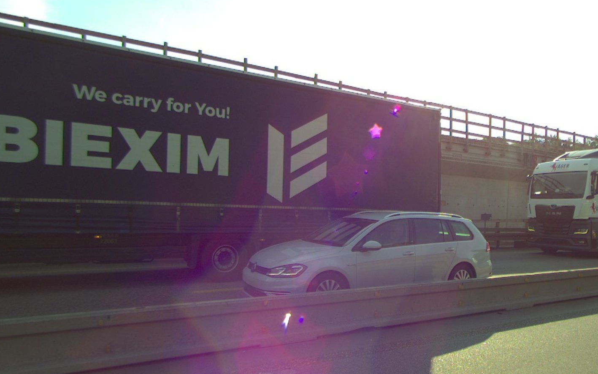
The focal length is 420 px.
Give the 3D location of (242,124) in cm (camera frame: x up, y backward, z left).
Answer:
(118, -850, 109)

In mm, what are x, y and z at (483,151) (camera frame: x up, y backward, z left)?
(1741, -20421, -9429)

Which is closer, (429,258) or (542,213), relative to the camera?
(429,258)

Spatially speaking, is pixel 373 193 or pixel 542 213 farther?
pixel 542 213

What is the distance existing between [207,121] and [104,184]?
208 cm

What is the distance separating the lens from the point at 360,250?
608cm

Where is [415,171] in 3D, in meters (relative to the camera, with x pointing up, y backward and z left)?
(0.37, -10.29, -2.95)

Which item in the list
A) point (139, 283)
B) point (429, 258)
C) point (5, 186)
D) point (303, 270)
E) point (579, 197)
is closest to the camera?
point (303, 270)

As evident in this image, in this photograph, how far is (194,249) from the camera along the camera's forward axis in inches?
325

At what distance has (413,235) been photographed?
684cm

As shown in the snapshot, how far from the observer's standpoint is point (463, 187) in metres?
21.1

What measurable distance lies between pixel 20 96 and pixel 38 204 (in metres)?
1.62

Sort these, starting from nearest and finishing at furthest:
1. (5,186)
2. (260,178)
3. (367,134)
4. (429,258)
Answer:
(429,258) < (5,186) < (260,178) < (367,134)

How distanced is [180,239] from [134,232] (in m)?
0.83

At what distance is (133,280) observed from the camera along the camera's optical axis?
8.08 m

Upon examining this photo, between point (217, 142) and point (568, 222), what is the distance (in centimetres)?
1276

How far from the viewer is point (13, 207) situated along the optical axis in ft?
22.7

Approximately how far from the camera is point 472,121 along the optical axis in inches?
790

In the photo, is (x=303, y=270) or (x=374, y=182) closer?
(x=303, y=270)

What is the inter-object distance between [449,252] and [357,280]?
1.89 m

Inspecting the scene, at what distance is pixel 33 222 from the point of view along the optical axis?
23.0 ft

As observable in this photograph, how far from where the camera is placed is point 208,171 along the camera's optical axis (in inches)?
322

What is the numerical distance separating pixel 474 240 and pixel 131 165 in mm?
6176
